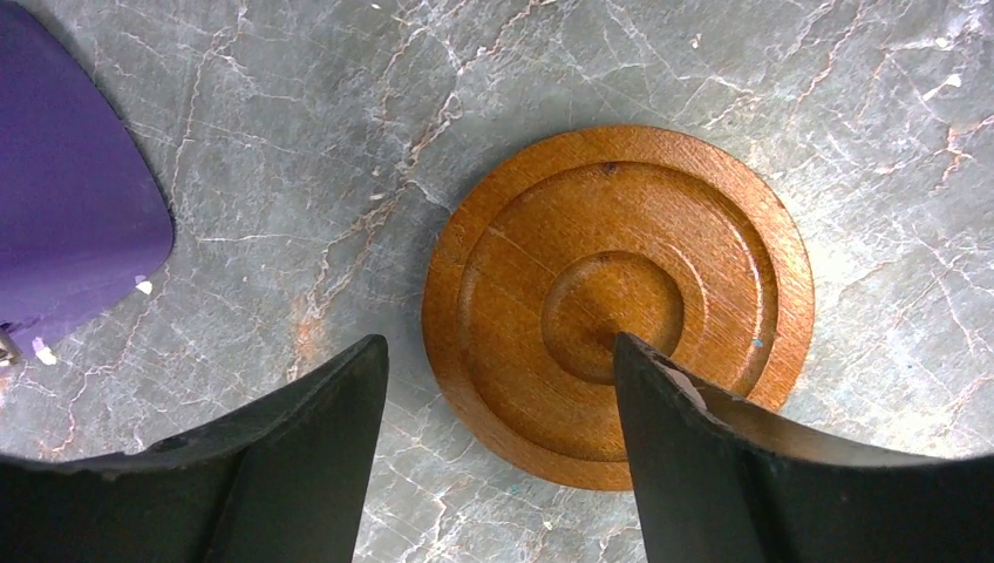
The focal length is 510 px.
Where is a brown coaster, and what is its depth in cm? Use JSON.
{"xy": [623, 231], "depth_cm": 14.0}
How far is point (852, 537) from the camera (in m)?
0.052
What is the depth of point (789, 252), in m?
0.137
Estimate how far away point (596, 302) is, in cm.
14.7
